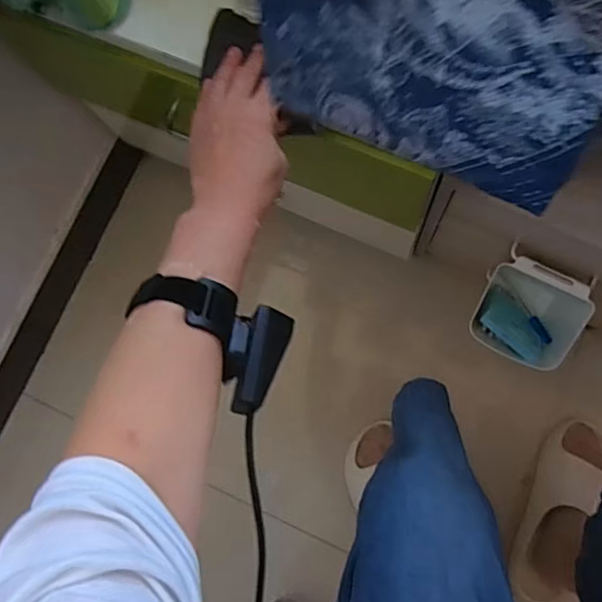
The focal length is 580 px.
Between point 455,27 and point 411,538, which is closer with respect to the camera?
point 455,27

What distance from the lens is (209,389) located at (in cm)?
33.6

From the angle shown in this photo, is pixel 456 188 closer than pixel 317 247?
Yes

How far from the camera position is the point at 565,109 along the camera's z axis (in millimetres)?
141

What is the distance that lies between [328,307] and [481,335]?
76.0cm

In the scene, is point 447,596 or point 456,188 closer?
point 447,596

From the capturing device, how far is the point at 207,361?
339 millimetres

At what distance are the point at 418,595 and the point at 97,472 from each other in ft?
0.84

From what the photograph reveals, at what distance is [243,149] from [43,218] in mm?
570

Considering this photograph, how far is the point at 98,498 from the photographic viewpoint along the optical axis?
0.866 feet

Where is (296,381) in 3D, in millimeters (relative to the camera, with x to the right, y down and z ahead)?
(-11, 208, 1498)

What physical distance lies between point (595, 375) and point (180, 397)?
1.05 metres

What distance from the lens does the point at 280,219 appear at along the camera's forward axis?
1342mm

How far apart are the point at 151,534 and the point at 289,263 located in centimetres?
114.9

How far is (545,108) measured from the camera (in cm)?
14.3

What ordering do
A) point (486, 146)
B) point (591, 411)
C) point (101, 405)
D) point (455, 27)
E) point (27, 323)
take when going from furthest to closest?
point (591, 411) > point (27, 323) > point (101, 405) > point (486, 146) > point (455, 27)

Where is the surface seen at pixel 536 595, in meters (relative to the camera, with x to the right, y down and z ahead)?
(0.330, 0.411, 0.806)

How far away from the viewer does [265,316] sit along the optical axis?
39.6 centimetres

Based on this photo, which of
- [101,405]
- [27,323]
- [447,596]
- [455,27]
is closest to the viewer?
[455,27]

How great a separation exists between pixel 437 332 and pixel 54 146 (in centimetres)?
92.5

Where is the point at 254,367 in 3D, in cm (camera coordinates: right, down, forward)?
(-3.0, 4.3, 37.8)

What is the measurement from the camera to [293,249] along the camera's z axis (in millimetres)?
1380

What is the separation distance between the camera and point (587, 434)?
83.3 cm
